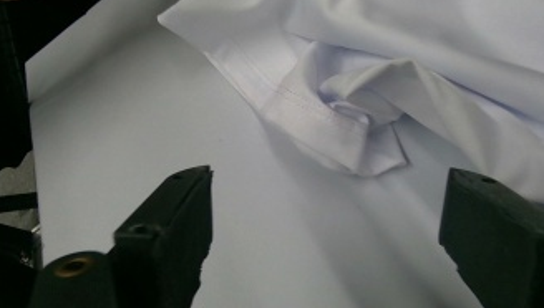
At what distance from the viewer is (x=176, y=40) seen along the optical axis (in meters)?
0.251

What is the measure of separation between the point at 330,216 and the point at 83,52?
0.260 meters

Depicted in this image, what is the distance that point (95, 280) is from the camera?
62 millimetres

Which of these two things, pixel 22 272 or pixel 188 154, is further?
pixel 22 272

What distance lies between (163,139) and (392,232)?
13.9 centimetres

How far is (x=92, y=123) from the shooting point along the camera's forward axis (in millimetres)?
252

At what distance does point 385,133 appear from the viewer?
0.492ft

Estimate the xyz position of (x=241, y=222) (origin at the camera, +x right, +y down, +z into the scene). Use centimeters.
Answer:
(-1.4, 3.1, 16.4)

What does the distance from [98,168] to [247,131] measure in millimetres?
105

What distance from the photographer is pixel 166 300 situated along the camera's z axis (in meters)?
0.069

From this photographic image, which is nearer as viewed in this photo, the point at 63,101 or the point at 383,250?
the point at 383,250

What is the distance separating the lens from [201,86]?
218 millimetres

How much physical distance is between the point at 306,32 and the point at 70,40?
257 millimetres

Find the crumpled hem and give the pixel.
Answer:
(339, 126)

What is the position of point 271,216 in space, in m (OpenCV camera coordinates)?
(0.000, 0.027, 0.158)

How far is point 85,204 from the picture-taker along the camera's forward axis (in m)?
0.218

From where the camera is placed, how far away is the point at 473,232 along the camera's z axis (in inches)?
3.03

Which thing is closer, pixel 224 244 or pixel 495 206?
pixel 495 206
